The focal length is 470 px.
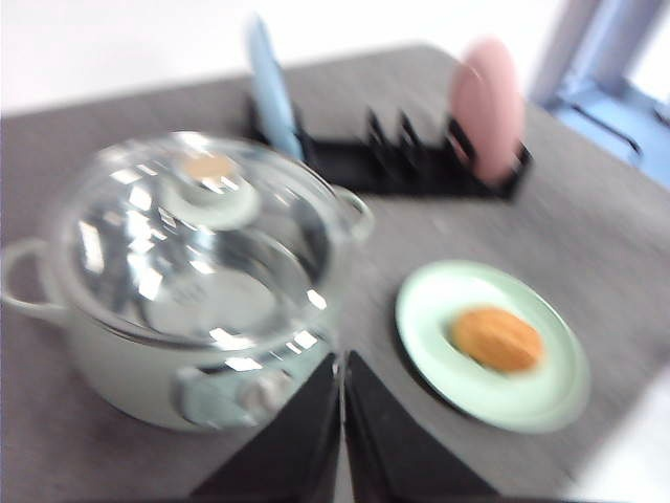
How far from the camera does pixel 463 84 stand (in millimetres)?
690

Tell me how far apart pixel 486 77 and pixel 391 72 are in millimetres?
448

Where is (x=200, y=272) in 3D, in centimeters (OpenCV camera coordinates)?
(-15.1, 2.3, 48.5)

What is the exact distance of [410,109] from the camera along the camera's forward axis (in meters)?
0.919

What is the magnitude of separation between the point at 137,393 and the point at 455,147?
1.871ft

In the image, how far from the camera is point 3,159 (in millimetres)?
614

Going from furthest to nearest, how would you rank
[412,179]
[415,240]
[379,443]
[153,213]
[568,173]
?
1. [568,173]
2. [412,179]
3. [415,240]
4. [153,213]
5. [379,443]

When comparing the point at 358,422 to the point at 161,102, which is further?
the point at 161,102

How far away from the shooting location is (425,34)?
1.189m

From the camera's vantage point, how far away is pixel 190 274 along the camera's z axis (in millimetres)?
481

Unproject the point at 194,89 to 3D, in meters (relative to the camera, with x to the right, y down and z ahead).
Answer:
(-0.267, -0.278, 0.825)

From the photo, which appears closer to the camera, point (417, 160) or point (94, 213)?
point (94, 213)

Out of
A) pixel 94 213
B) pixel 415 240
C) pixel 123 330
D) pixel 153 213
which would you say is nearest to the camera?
pixel 123 330

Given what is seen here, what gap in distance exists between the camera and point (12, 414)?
398 mm

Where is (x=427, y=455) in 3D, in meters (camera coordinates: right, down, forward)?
(0.013, 0.034, 0.080)

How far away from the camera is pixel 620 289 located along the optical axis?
2.140 ft

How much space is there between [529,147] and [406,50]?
1.352ft

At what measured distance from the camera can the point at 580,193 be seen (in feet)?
2.667

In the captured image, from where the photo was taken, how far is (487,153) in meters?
0.657

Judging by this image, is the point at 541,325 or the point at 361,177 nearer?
the point at 541,325

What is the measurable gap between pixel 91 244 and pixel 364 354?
27.9 cm

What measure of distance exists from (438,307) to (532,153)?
1.520ft

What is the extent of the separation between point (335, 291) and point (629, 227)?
1.999 ft
